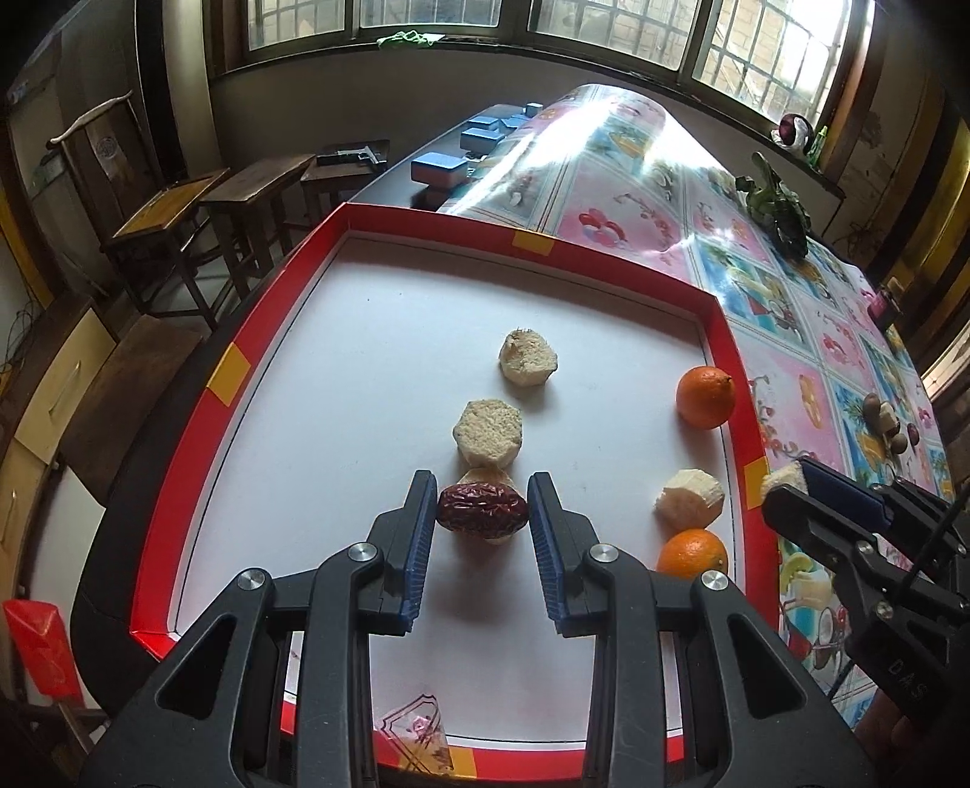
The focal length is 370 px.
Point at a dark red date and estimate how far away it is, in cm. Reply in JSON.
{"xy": [486, 510], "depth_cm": 11.4}
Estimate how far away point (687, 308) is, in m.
0.23
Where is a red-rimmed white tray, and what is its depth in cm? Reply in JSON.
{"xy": [341, 387], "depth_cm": 17.0}
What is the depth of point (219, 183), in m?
0.93
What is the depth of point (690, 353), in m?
0.22
